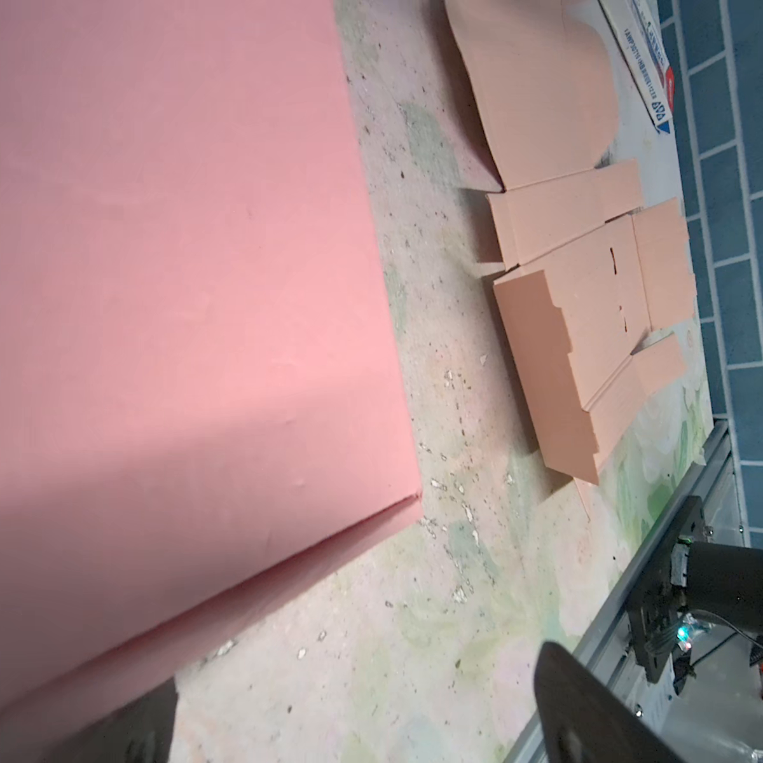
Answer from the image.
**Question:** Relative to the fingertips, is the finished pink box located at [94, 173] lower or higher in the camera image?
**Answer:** higher

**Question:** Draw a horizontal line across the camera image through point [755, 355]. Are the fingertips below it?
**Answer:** yes

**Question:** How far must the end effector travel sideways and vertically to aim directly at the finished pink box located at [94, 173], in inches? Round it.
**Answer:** left: 2, then up: 4

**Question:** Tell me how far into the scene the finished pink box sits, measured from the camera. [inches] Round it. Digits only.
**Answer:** 3

